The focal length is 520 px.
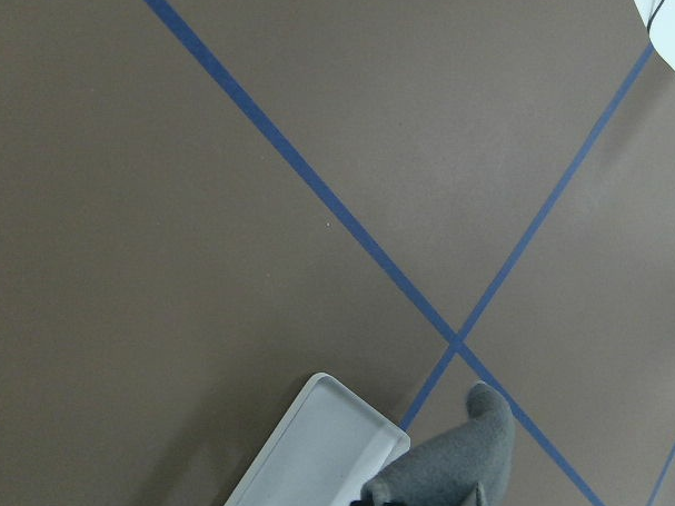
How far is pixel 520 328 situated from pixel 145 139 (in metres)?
0.357

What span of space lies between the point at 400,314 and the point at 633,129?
34.8cm

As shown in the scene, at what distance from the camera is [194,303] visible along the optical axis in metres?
0.318

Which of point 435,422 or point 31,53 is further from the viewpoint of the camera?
point 435,422

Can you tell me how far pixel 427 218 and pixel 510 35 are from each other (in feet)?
0.587

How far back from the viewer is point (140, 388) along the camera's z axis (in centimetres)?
30.6

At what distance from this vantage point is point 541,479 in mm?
506

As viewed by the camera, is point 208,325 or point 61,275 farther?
point 208,325

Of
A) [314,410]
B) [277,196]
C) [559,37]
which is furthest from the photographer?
[559,37]

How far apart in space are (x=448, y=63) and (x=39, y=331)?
337 millimetres

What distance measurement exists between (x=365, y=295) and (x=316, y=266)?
1.86 inches

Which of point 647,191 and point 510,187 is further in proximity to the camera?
point 647,191

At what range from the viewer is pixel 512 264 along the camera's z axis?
1.513ft

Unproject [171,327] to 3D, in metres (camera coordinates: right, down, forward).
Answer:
(-0.100, 0.045, 0.312)

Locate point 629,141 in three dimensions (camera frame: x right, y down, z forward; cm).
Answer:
(30.9, -11.7, 54.2)

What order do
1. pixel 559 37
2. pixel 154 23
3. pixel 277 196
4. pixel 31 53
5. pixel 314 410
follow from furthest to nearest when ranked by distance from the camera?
1. pixel 559 37
2. pixel 314 410
3. pixel 277 196
4. pixel 154 23
5. pixel 31 53

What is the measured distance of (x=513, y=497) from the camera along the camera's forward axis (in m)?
0.486

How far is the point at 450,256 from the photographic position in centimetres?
42.3

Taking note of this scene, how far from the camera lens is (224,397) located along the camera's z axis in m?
0.332

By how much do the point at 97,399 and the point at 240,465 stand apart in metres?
0.103

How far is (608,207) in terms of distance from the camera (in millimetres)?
531

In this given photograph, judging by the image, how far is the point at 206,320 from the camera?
32.2 cm

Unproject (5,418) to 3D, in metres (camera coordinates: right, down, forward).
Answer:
(-0.174, 0.087, 0.271)
